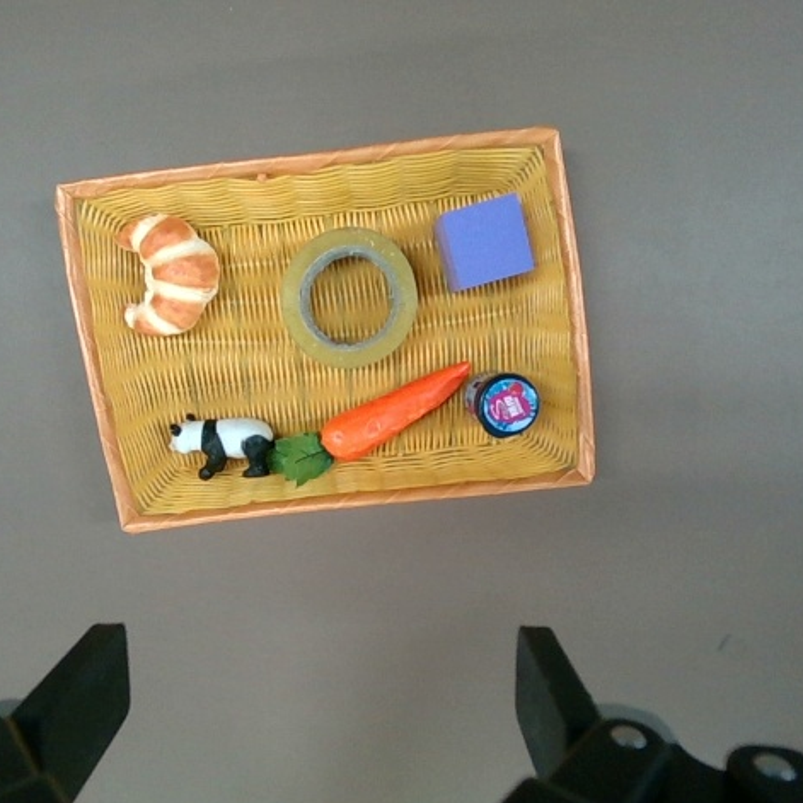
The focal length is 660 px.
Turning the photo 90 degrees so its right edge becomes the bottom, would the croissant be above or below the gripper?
above
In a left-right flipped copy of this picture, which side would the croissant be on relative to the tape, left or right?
right
